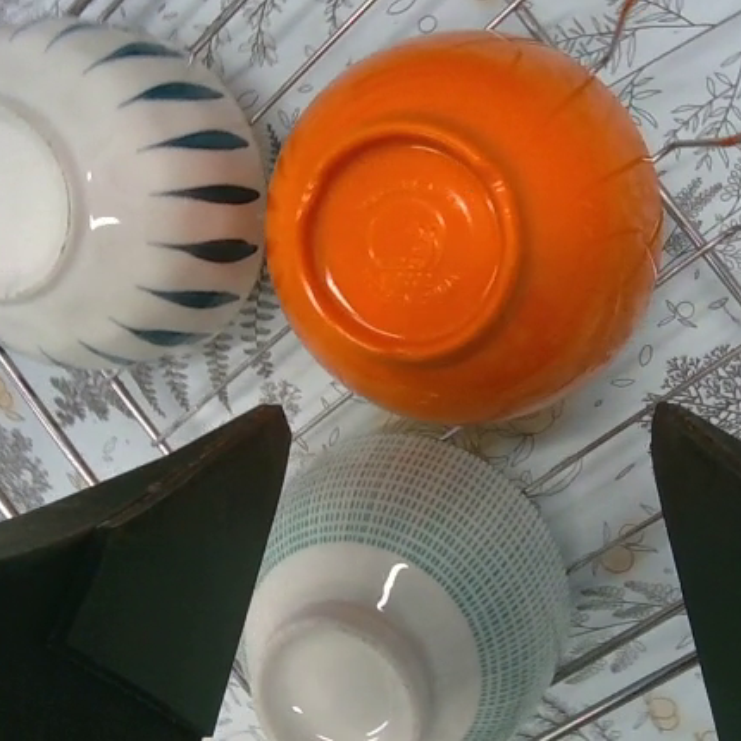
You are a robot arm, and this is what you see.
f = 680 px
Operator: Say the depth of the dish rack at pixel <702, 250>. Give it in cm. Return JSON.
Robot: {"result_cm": 22.0}
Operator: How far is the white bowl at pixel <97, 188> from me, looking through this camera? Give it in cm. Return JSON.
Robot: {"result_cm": 17.8}
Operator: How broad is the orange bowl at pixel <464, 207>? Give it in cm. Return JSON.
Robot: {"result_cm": 10.1}
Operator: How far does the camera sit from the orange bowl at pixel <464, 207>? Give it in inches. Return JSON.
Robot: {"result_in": 6.0}
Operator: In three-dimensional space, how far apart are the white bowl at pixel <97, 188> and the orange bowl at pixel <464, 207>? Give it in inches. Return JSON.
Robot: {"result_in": 4.0}
